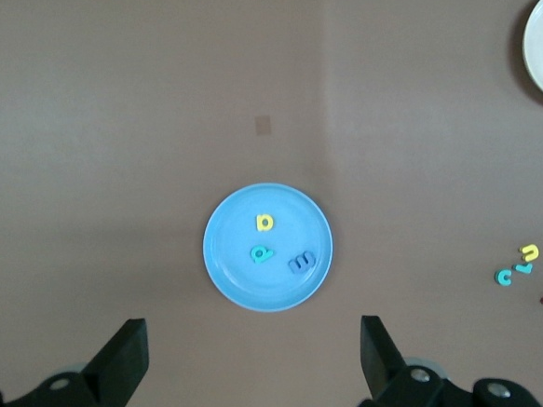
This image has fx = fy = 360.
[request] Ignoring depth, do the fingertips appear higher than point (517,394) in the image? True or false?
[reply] True.
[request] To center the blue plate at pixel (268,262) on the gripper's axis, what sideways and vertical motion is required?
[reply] Left 0.006 m; down 0.091 m.
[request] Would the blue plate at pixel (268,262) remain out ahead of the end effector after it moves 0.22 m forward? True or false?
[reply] True.
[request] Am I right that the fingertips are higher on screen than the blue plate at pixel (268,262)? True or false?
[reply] False.
